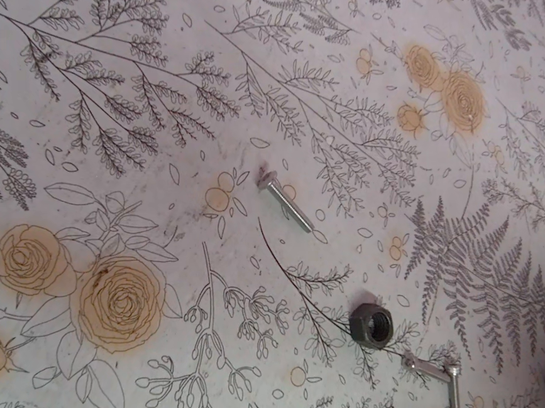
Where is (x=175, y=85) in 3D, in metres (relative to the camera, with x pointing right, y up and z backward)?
(-0.049, 0.055, -0.208)

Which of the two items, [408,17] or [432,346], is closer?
[432,346]

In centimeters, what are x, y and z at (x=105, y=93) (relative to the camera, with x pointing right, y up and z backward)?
(-7.8, 4.8, -19.1)

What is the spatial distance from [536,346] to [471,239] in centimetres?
8.7

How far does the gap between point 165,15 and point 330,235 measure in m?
0.139

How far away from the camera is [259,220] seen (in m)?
0.219

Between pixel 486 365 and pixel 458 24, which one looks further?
pixel 458 24

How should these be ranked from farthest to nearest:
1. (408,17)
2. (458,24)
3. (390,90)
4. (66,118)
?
(458,24) > (408,17) > (390,90) > (66,118)

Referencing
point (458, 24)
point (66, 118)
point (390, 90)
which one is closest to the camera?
point (66, 118)

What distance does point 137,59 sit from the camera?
7.91 inches

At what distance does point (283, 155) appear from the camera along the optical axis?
0.763 ft

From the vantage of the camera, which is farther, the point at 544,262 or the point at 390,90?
the point at 544,262

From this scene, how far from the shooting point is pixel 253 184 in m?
0.220

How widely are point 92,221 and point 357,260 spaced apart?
5.70 inches

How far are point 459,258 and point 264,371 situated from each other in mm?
153

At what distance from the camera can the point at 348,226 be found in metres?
0.245

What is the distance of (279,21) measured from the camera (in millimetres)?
246

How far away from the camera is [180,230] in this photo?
19.7cm

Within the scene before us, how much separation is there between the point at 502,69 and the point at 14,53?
329mm

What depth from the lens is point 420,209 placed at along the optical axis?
27.4 cm

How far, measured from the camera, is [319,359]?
222mm

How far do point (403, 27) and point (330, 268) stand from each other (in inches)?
6.51

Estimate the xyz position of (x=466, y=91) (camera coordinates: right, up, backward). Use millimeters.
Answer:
(135, 73, -315)
